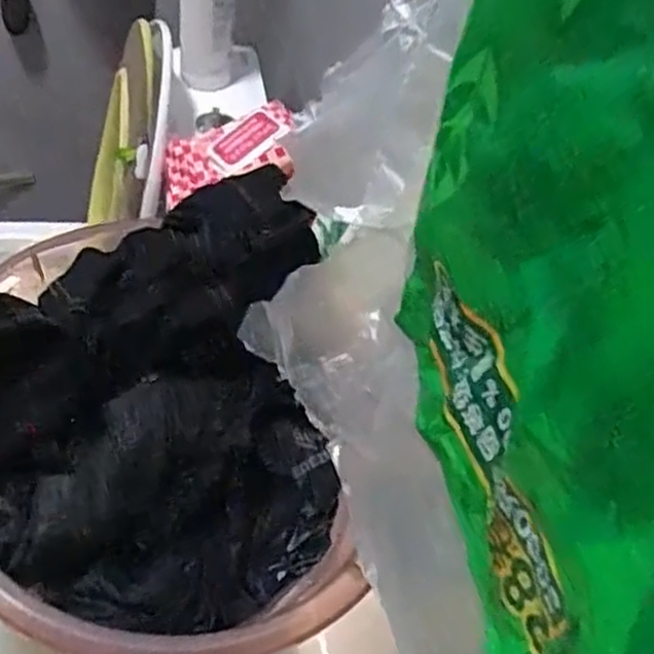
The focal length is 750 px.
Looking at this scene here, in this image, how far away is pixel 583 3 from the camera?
0.655ft

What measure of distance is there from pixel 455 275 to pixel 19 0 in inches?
52.92

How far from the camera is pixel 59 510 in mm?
443

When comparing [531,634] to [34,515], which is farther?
[34,515]

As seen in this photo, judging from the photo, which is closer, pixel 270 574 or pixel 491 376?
pixel 491 376

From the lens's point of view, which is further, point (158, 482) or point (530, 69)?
point (158, 482)

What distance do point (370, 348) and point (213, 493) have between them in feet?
0.735

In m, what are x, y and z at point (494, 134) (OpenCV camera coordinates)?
(0.048, -0.056, 0.228)

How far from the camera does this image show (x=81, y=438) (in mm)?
459

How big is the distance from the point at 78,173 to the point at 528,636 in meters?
1.653

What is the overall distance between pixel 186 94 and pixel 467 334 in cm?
88.1

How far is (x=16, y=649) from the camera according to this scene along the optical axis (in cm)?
49.2

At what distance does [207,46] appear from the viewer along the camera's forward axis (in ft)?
3.310

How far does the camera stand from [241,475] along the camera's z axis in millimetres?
539

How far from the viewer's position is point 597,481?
173 mm

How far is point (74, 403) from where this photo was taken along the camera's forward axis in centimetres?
45.9

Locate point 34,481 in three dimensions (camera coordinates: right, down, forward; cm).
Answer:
(-17.9, 9.5, 43.8)

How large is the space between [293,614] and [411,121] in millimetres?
277

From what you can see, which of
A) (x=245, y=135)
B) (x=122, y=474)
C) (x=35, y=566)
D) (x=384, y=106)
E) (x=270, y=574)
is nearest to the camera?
(x=384, y=106)

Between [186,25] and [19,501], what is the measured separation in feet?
2.494

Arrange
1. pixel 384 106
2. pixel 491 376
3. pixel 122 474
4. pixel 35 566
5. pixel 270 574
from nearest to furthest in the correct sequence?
1. pixel 491 376
2. pixel 384 106
3. pixel 35 566
4. pixel 122 474
5. pixel 270 574

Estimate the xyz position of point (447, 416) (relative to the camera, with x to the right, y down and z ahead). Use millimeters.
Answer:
(41, 32, 268)

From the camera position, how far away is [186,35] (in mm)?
993
